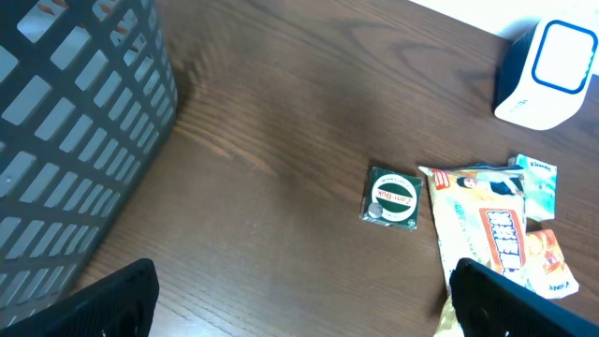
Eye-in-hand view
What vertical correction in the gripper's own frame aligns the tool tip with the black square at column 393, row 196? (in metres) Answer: down: 0.114
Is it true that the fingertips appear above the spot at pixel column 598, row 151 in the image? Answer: no
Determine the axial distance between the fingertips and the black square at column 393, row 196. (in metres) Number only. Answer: 0.237
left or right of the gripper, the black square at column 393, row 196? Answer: right
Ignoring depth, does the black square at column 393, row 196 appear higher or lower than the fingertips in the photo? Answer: higher
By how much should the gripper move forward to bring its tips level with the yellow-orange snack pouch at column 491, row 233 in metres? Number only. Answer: 0.198
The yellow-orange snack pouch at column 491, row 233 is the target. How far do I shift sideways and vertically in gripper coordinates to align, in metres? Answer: right: 0.210, then down: 0.139
